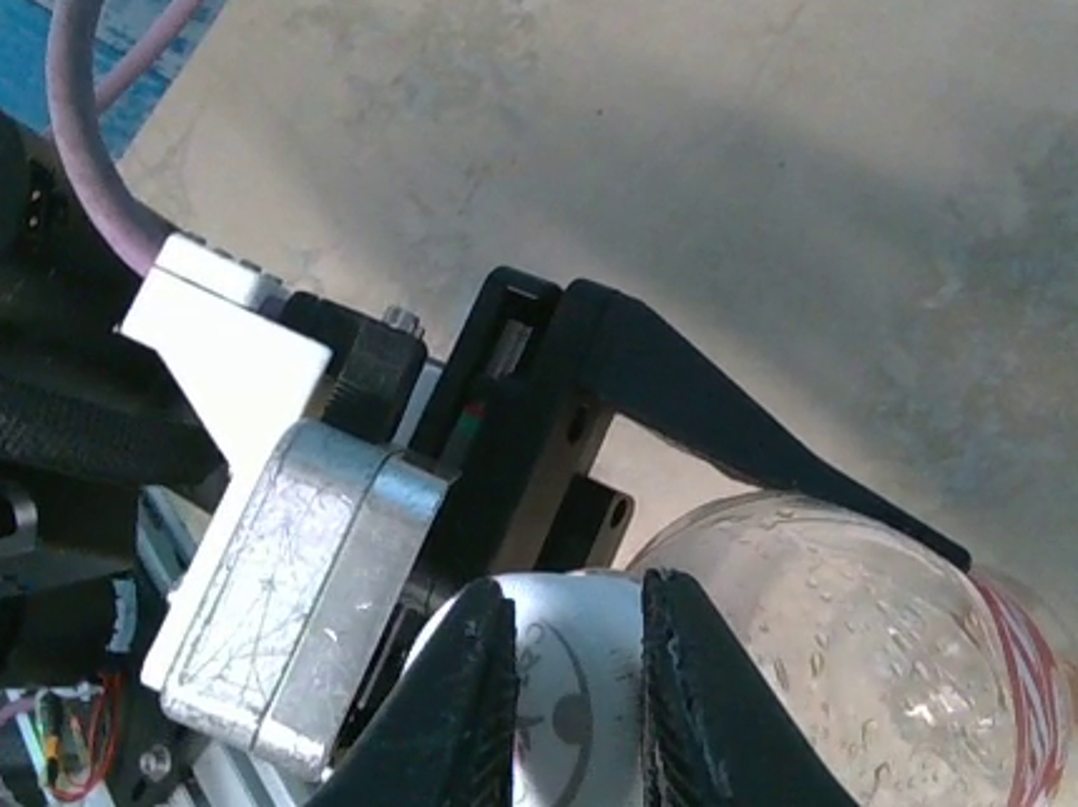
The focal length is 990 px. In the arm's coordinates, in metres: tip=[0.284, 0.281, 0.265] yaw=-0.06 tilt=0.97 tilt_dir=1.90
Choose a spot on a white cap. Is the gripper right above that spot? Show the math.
White cap: at (571, 740)
Going straight down, the gripper lands at: (610, 631)
Error right in the picture ≈ -0.003 m
Error up in the picture ≈ -0.010 m
Picture right, in the arm's axes = (cos(yaw), sin(yaw)) = (cos(-0.06), sin(-0.06)) = (0.998, -0.060)
Picture up, in the arm's axes = (-sin(yaw), cos(yaw)) = (0.060, 0.998)
Move = error right · picture right + error up · picture up = -0.003 · (0.998, -0.060) + (-0.010) · (0.060, 0.998) = (-0.004, -0.010) m
New position = tip + move = (0.284, 0.281) + (-0.004, -0.010) = (0.280, 0.271) m
Length of the move = √((-0.004)² + (-0.010)²) = 0.011 m
Lined up (within 0.02 m)? 0.011 < 0.02, so yes
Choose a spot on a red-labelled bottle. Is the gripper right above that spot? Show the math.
Red-labelled bottle: at (868, 664)
Going straight down, the gripper lands at: (610, 631)
Error right in the picture ≈ 0.007 m
Error up in the picture ≈ -0.003 m
Picture right, in the arm's axes = (cos(yaw), sin(yaw)) = (cos(-0.06), sin(-0.06)) = (0.998, -0.060)
Picture up, in the arm's axes = (-sin(yaw), cos(yaw)) = (0.060, 0.998)
Move = error right · picture right + error up · picture up = 0.007 · (0.998, -0.060) + (-0.003) · (0.060, 0.998) = (0.007, -0.003) m
New position = tip + move = (0.284, 0.281) + (0.007, -0.003) = (0.291, 0.278) m
Length of the move = √(0.007² + (-0.003)²) = 0.008 m
Lined up (within 0.02 m)? 0.008 < 0.02, so yes
